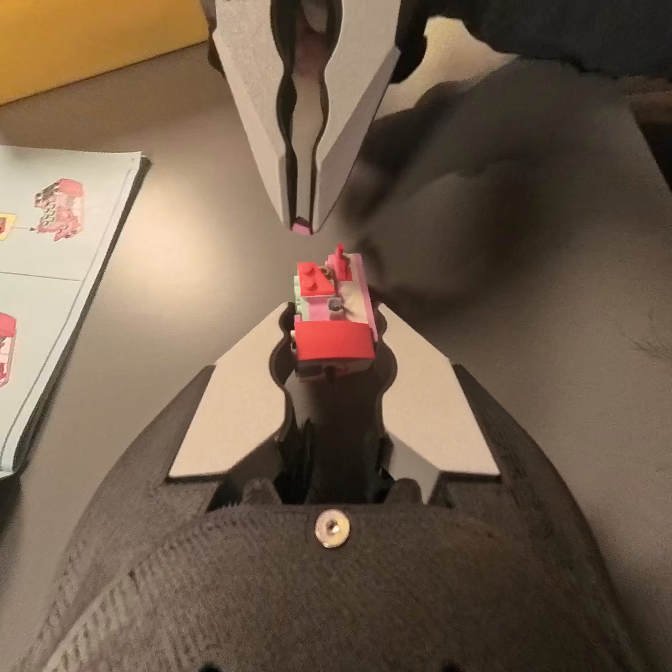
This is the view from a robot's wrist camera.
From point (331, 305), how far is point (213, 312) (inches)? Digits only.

2.9

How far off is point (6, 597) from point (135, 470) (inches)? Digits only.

5.5

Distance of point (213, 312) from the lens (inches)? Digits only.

6.2

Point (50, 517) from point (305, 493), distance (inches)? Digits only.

4.6

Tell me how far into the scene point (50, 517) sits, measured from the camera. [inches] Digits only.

5.1

